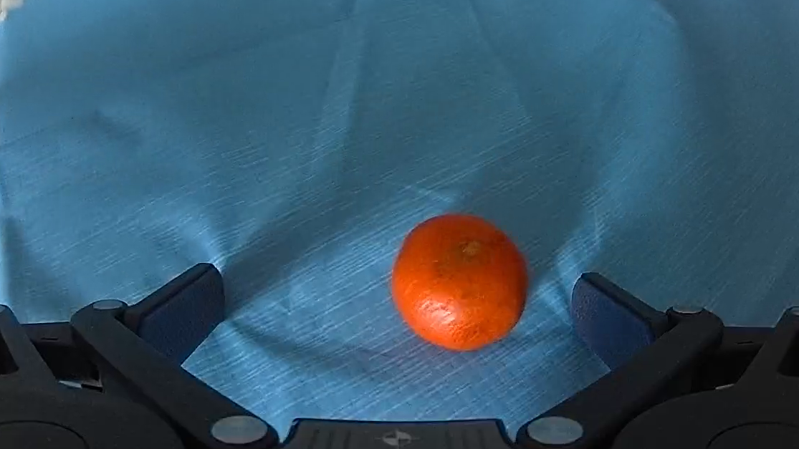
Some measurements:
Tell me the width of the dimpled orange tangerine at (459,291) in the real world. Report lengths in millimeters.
roughly 35 millimeters
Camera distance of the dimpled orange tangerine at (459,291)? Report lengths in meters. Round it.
roughly 0.12 meters
